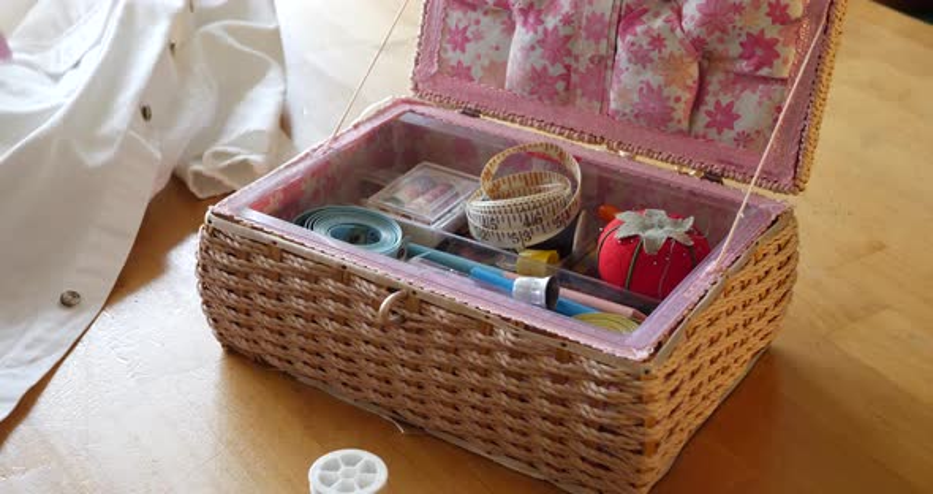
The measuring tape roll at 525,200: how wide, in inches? 2.9 in or so.
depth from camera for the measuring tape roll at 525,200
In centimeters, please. Roughly 103.3 cm.
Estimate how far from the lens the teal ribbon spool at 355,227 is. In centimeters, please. 104.7 cm or so.
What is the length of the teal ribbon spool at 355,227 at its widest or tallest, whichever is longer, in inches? Looks like 2.4 in.
